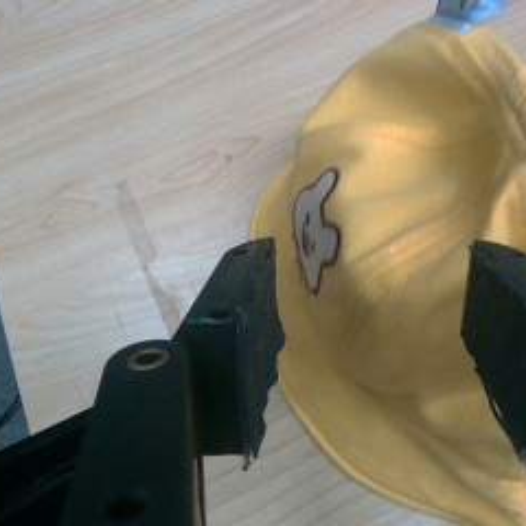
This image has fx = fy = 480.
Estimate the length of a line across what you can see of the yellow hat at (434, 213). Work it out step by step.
Actual size ≈ 18.9 cm
Endpoints: (375, 490), (474, 29)
Size in pixels = √((474 - 375)² + (490 - 29)²) = 472 px
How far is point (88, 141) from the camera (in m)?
0.286
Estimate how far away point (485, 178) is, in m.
0.143
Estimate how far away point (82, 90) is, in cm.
29.9
